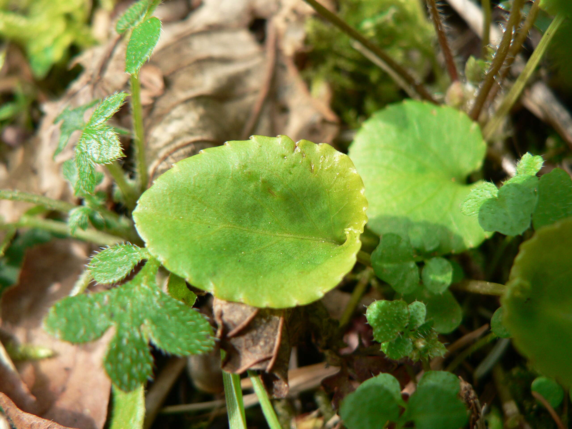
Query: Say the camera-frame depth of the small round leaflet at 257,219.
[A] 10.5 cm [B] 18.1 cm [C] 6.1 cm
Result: C
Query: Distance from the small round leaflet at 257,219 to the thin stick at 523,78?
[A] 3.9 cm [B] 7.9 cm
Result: A
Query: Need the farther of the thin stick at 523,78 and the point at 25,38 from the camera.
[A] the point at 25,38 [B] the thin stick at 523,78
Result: A
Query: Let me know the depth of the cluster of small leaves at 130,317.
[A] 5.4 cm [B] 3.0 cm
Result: A
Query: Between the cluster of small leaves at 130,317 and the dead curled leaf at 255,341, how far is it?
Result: 1.4 cm
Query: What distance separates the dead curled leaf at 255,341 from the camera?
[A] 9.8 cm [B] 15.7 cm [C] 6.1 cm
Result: C
